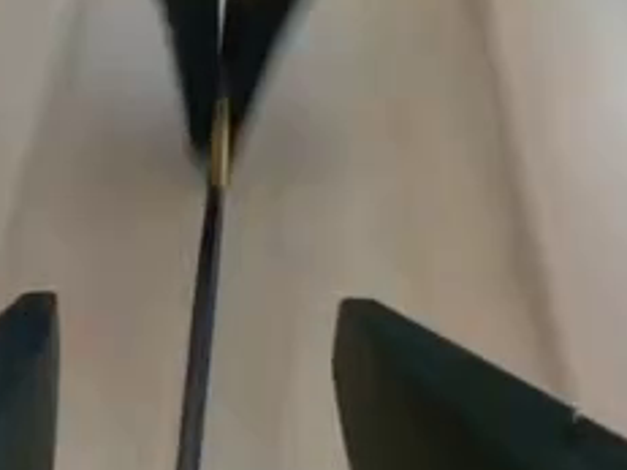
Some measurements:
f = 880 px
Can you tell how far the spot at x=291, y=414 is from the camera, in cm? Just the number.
20.7
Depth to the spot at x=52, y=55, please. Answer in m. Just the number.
0.266
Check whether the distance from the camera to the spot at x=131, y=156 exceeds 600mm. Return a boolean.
False
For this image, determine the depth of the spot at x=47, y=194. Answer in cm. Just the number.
23.1
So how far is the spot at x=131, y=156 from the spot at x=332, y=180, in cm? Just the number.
5.8
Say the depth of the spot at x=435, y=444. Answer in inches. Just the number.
3.3
